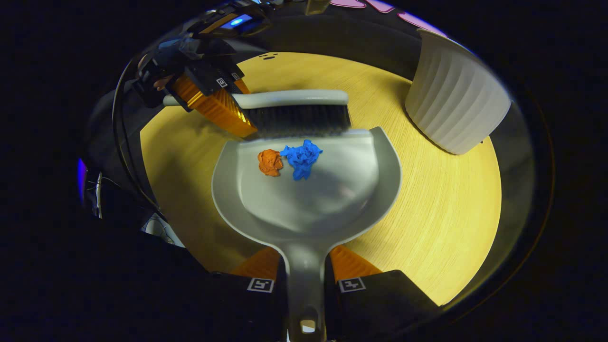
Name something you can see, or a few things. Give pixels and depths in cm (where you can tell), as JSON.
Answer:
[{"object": "blue paper", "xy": [301, 156], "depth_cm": 16.5}, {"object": "tabletop", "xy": [441, 213]}, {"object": "orange paper", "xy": [270, 162], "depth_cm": 16.6}, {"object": "dustpan", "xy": [304, 204], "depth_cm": 15.0}, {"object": "garbage bin", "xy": [456, 104]}, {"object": "broom", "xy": [294, 111], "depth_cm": 15.4}]

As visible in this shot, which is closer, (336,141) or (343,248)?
(343,248)

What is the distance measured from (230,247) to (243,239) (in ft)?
0.078

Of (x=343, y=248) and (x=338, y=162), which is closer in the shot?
(x=343, y=248)

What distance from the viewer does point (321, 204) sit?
0.485ft

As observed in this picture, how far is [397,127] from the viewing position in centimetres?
20.3

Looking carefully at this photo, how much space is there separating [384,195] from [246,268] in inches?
5.23

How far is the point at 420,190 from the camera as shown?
155mm

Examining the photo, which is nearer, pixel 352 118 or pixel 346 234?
pixel 346 234

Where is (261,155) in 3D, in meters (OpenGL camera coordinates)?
(-0.050, 0.026, -0.172)

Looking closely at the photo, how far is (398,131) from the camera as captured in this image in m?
0.199

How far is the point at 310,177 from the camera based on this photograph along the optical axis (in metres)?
0.160

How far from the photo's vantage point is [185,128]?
0.250m

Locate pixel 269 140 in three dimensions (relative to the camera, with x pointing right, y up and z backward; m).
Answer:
(-0.044, 0.048, -0.180)

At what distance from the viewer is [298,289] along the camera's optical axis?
0.073 metres

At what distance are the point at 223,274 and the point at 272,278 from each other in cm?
3.1

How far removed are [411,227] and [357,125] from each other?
0.176 metres

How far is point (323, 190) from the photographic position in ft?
0.503
